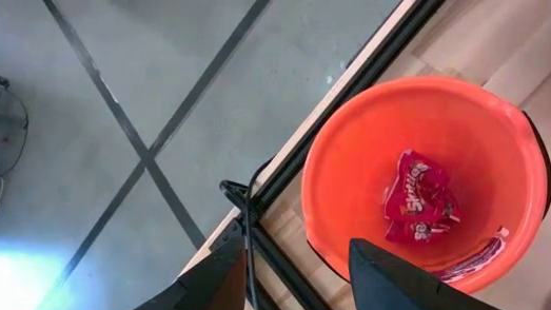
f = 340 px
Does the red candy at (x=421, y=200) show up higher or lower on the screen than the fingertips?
The red candy at (x=421, y=200) is higher in the frame.

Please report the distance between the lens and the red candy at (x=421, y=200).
The red candy at (x=421, y=200) sits about 33 centimetres away.

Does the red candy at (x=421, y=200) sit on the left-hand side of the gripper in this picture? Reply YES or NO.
NO.

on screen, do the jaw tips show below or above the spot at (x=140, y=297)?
The jaw tips appear above the spot at (x=140, y=297) in the 2D image.

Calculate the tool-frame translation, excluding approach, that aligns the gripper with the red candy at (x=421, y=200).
The alignment correction needed for the red candy at (x=421, y=200) in the end effector's frame is 14 centimetres to the right and 6 centimetres down.

